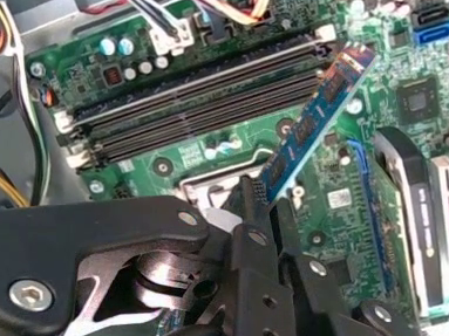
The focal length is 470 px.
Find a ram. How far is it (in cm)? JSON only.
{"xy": [312, 125], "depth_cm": 15.8}
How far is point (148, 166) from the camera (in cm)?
27.7
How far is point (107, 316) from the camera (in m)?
0.106
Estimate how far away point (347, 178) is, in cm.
27.6
